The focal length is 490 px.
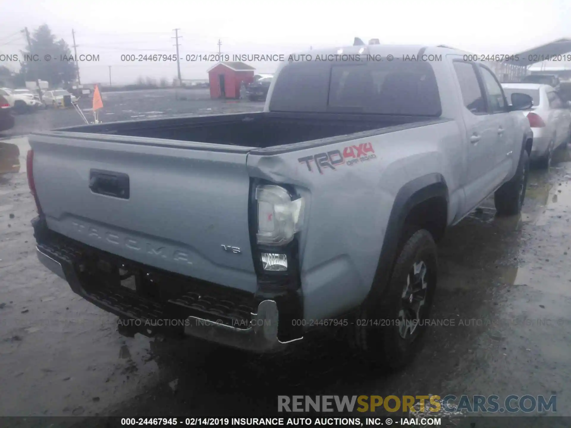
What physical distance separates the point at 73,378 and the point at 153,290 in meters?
1.03

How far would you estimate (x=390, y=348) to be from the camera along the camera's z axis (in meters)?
2.84

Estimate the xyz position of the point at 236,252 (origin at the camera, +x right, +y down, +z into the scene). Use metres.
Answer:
(-0.22, 0.17, 2.19)

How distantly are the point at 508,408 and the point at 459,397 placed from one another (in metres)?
0.27

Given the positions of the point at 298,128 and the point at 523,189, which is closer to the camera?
the point at 298,128

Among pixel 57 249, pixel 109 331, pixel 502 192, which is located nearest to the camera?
pixel 57 249

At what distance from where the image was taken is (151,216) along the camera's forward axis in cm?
244

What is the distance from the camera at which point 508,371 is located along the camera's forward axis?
3.10 metres

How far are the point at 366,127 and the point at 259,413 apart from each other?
2.42 m

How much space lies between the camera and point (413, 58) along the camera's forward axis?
3879 mm

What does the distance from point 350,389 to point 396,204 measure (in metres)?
1.16

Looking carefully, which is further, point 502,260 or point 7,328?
point 502,260

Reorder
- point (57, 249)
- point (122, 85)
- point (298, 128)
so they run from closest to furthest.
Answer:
1. point (57, 249)
2. point (298, 128)
3. point (122, 85)

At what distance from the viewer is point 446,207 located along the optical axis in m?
3.46

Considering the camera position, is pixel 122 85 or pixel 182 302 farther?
pixel 122 85

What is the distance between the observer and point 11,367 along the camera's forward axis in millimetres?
3207

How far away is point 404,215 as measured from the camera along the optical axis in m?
2.75

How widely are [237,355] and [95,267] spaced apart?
44.3 inches

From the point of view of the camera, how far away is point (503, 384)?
2.97 metres

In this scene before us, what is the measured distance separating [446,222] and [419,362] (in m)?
1.01

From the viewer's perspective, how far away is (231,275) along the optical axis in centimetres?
227

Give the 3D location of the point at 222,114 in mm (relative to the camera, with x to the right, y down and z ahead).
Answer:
(-611, -957, 4723)

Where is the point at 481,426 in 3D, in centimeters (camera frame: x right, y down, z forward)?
(106, 115, 265)
